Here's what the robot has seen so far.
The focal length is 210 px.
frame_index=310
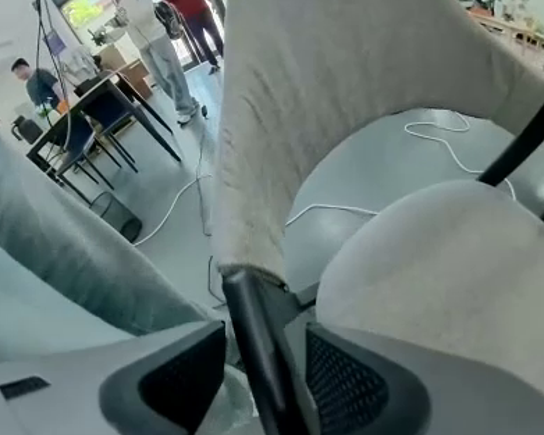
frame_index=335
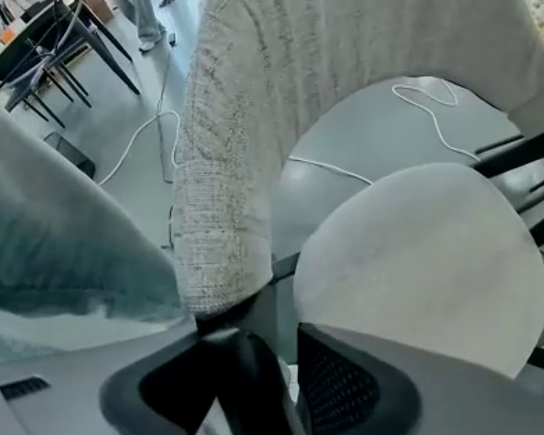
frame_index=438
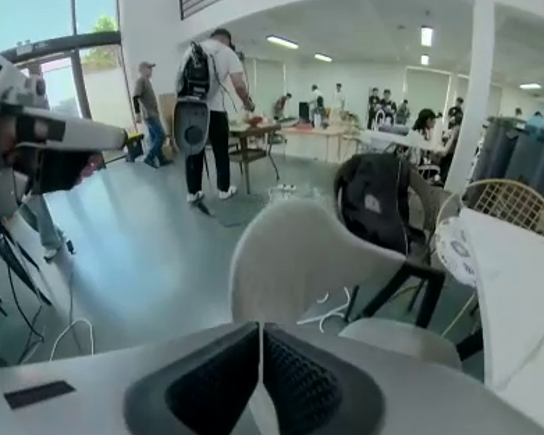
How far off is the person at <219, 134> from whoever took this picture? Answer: about 178.0 cm
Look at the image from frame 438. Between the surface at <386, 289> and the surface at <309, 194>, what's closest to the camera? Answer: the surface at <386, 289>
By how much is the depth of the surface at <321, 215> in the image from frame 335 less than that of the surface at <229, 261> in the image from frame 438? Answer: 63.9 cm
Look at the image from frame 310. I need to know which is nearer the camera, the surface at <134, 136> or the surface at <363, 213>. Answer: the surface at <363, 213>
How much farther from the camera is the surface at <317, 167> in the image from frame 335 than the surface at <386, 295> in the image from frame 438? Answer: 27.1 cm
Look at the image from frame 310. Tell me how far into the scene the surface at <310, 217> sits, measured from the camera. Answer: about 87.6 cm
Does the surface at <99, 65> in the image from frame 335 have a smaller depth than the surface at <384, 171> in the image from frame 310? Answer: no
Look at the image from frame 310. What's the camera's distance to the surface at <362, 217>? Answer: about 80.4 cm
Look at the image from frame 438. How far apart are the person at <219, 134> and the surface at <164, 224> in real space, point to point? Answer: about 95.8 cm
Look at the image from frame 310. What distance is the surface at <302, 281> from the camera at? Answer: about 74.5 cm
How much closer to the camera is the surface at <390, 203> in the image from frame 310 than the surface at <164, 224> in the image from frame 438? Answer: 98.4 cm
